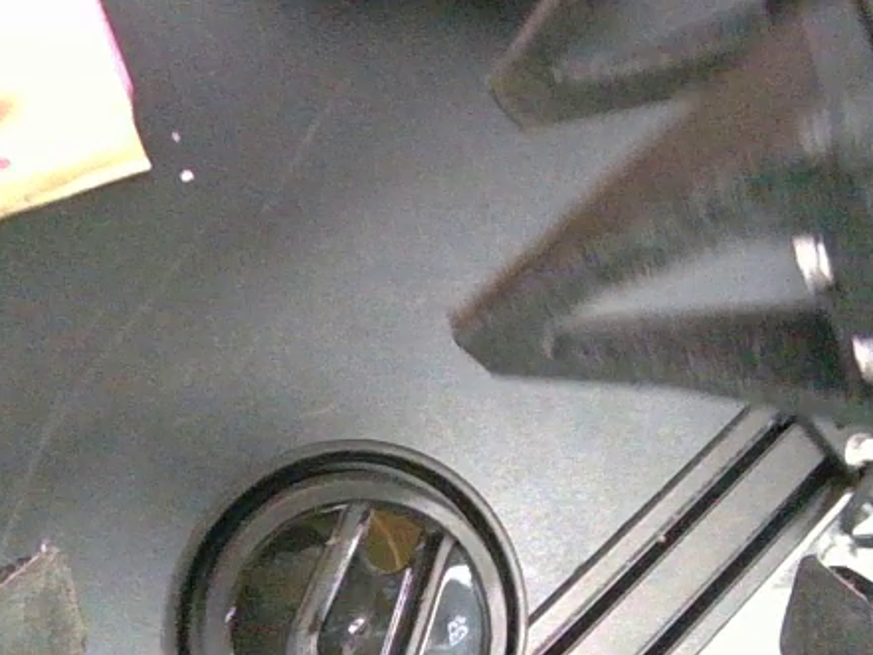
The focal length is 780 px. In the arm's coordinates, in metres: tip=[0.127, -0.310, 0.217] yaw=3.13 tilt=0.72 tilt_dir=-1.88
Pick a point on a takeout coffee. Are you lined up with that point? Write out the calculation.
Takeout coffee: pixel (351, 630)
Where the gripper would land, going straight down: (342, 566)
Error right in the image ≈ 0.002 m
Error up in the image ≈ -0.015 m
Image right, in the arm's axes = (cos(yaw), sin(yaw)) = (cos(3.13), sin(3.13)) = (-1.000, 0.012)
Image up, in the arm's axes = (-sin(yaw), cos(yaw)) = (-0.012, -1.000)
Move = error right · image right + error up · image up = 0.002 · (-1.000, 0.012) + (-0.015) · (-0.012, -1.000) = (-0.002, 0.015) m
Goal = tip + move = (0.127, -0.310) + (-0.002, 0.015) = (0.125, -0.295) m
Length of the move = √((-0.002)² + 0.015²) = 0.015 m
Lined up (within 0.02 m)? 0.015 < 0.02, so yes
